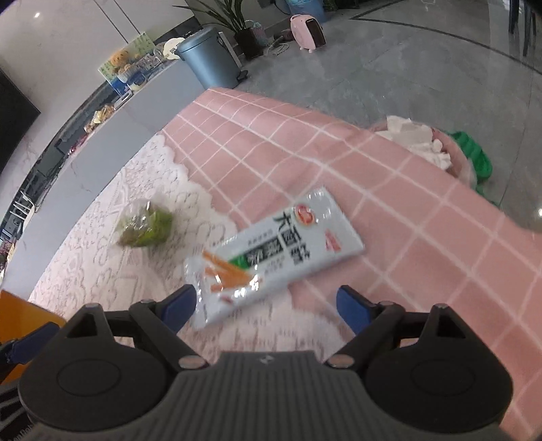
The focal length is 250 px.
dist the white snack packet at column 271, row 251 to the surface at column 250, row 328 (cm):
5.6
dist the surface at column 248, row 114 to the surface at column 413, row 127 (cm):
28.0
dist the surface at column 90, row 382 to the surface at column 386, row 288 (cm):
15.6
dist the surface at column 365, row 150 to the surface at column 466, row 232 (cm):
11.1
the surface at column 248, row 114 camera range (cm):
30.3
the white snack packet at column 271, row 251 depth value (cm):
17.8
